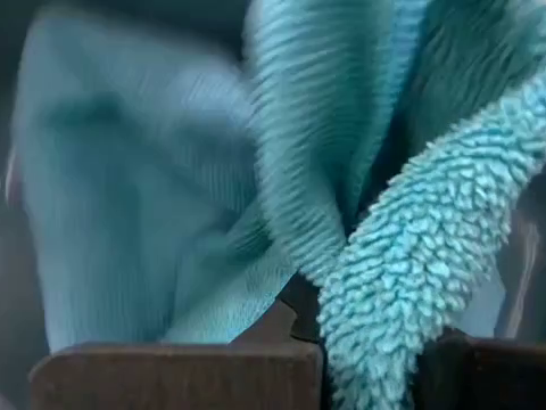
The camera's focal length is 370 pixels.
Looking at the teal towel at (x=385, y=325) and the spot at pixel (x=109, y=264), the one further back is the spot at pixel (x=109, y=264).
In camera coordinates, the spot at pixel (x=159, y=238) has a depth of 0.144 m.
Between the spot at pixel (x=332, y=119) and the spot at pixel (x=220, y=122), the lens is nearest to the spot at pixel (x=332, y=119).
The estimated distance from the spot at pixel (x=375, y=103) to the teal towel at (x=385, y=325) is 0.057 m.
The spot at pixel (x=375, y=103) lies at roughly 0.094 m from the camera.
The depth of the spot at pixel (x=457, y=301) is 0.062 m.
